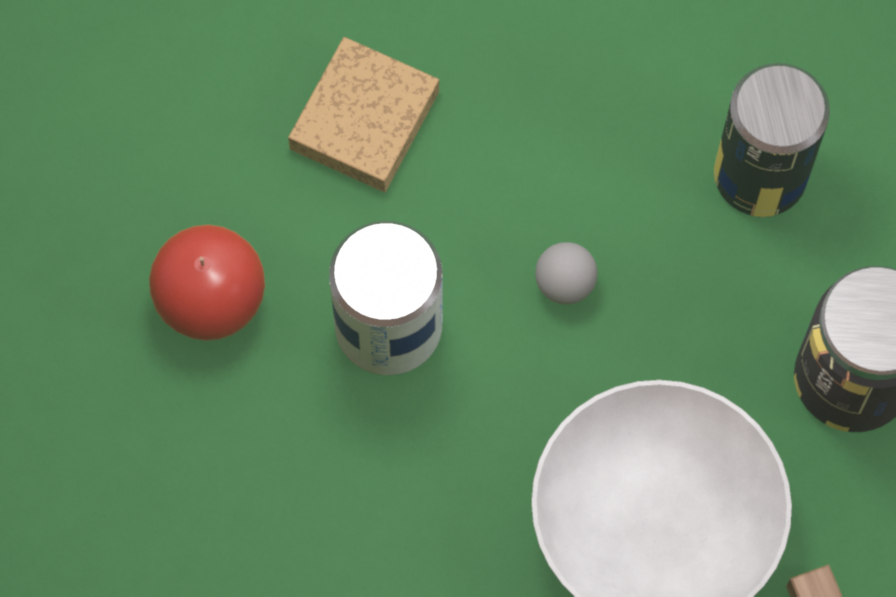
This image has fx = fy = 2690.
**Is it more than 10 ft from the camera to point [229, 311]?
[A] Yes
[B] No**
[B] No

**What distance separates point [723, 414] from the camera?
[A] 6 ft
[B] 10 ft**
[A] 6 ft

**Estimate depth: the bowl seen at [661, 496].
[A] 4 ft
[B] 6 ft**
[B] 6 ft

**Depth reading at the box seen at [364, 114]?
[A] 6 ft
[B] 4 ft**
[A] 6 ft

**How far into the scene is the can seen at [771, 139], counting from the camera?
[A] 6 ft
[B] 12 ft**
[A] 6 ft

**What is the distance between the camera and the ball seen at [566, 273]?
[A] 6 ft
[B] 13 ft**
[A] 6 ft

